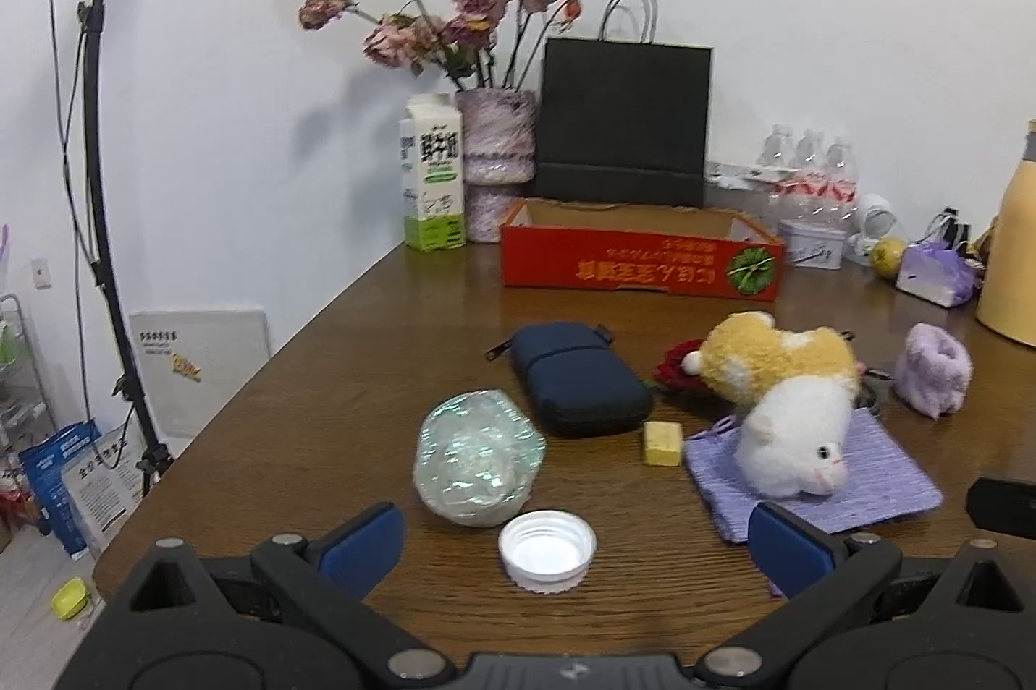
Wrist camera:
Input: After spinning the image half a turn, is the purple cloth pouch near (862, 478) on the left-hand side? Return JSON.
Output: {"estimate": "yes"}
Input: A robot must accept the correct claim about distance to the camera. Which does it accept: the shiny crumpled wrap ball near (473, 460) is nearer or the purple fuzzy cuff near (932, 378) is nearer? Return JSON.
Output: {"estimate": "the shiny crumpled wrap ball is nearer"}
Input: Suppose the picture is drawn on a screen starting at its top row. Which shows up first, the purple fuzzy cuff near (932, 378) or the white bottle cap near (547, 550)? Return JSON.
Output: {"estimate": "the purple fuzzy cuff"}
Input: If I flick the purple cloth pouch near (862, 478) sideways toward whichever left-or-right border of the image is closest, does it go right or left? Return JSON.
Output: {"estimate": "right"}
